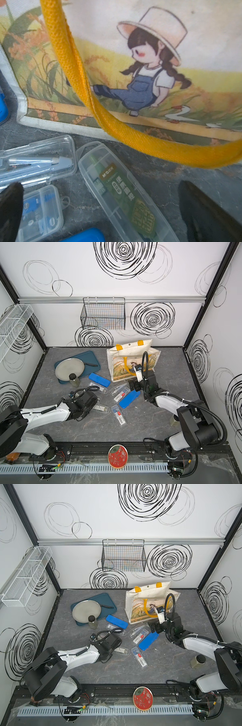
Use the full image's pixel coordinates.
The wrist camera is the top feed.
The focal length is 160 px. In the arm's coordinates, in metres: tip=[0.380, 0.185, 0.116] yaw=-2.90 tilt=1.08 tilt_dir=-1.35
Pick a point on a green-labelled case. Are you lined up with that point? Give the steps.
Green-labelled case: pixel (122, 194)
Where the gripper would land, going straight down: (98, 203)
Offset right in the image: about 0.025 m
Offset up in the image: about 0.007 m
Image right, in the arm's axes = (cos(yaw), sin(yaw)) = (cos(-2.90), sin(-2.90)) = (-0.971, -0.239)
Image up, in the arm's axes = (-sin(yaw), cos(yaw)) = (0.239, -0.971)
Move = offset right * image right + offset up * image up = 0.025 * (-0.971, -0.239) + 0.007 * (0.239, -0.971) = (-0.023, -0.013) m
Target = tip + move = (0.380, 0.185) + (-0.023, -0.013) = (0.357, 0.172) m
Distance to move = sqrt((-0.023)^2 + (-0.013)^2) = 0.026 m
Lined up (within 0.02 m)? 0.026 >= 0.02, so no
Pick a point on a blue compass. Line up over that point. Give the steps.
Blue compass: pixel (29, 167)
Where the gripper would land, going straight down: (98, 203)
Offset right in the image: about -0.083 m
Offset up in the image: about 0.033 m
Image right, in the arm's axes = (cos(yaw), sin(yaw)) = (cos(-2.90), sin(-2.90)) = (-0.971, -0.239)
Image up, in the arm's axes = (-sin(yaw), cos(yaw)) = (0.239, -0.971)
Move = offset right * image right + offset up * image up = -0.083 * (-0.971, -0.239) + 0.033 * (0.239, -0.971) = (0.088, -0.012) m
Target = tip + move = (0.380, 0.185) + (0.088, -0.012) = (0.468, 0.173) m
Distance to move = sqrt(0.088^2 + (-0.012)^2) = 0.089 m
Lined up before the move (within 0.02 m)? 0.089 >= 0.02, so no
